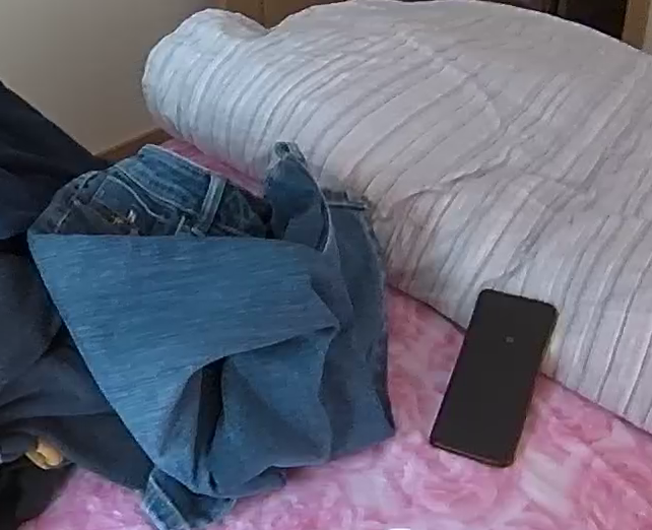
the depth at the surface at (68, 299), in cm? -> 37.5
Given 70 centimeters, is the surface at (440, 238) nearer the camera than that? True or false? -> True.
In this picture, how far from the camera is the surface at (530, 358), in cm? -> 45.5
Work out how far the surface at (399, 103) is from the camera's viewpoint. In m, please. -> 0.557
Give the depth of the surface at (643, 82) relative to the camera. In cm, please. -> 59.4
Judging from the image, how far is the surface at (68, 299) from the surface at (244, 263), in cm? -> 9.4
